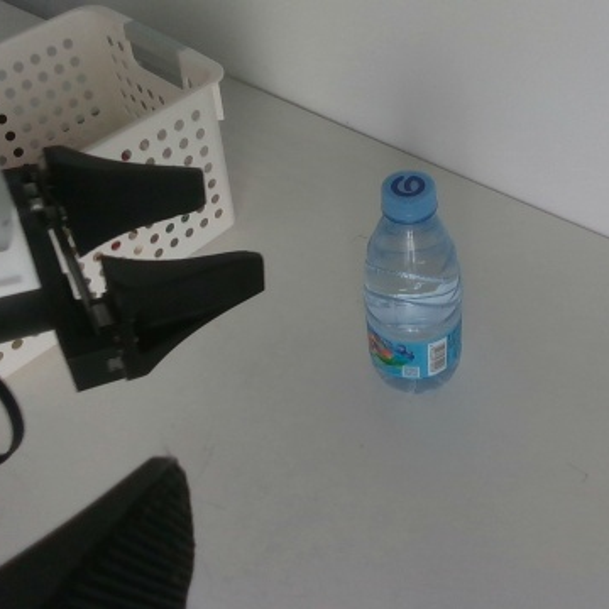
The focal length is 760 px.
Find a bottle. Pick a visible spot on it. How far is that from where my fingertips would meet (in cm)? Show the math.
Where the fingertips would meet: at (424, 507), depth ≈ 11.9 cm
Bottle: at (410, 268), depth ≈ 46.3 cm
Forward = object depth - fingertip depth = 46.3 - 11.9 = 34.4 cm
Right of the fingertips ≈ 1.0 cm
Down from the fingertips ≈ -5.3 cm
Straight-line distance = √(forward² + right² + down²) = √(34.4² + 1.0² + (-5.3)²) = 34.8 cm
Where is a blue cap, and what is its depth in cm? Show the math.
Location: (410, 202)
Edge pixels: (383, 197), (435, 197)
Size in pixels = 435 - 383 = 52 px
Physical size ≈ 3.0 cm
Depth = focal length · physical size / size in pixels = 760 · 3.0 / 52 = 43.8 cm
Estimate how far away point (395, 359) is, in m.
0.516
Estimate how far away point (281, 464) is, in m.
0.517
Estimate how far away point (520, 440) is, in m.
0.518
